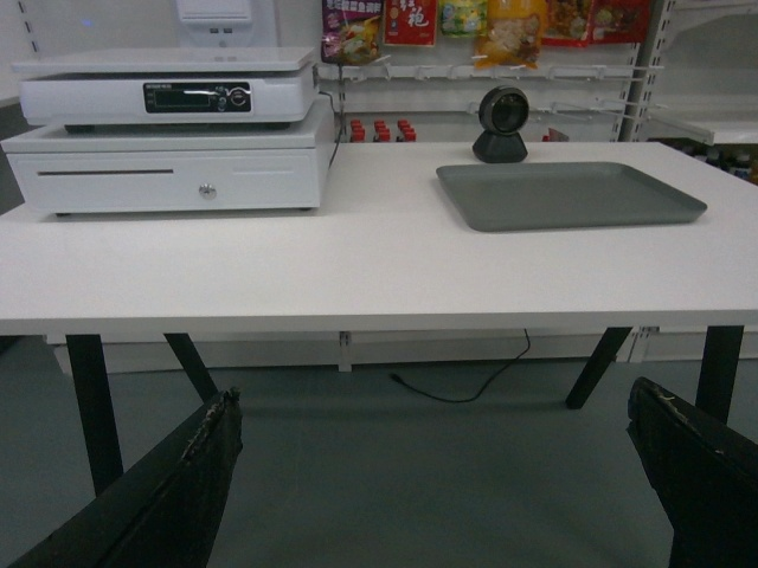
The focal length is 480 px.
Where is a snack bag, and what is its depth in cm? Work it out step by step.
Position in the image: (351, 23)
Opposite edges: (323, 31), (378, 33)
Size in the image = √((378 - 323)² + (33 - 31)²) = 55 px
True size ≈ 16.0 cm
Depth = focal length × true size / size in the image = 480 × 16.0 / 55 = 139.6 cm
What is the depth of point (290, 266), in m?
0.537
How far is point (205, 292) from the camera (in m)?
0.489
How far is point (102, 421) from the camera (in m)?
0.740
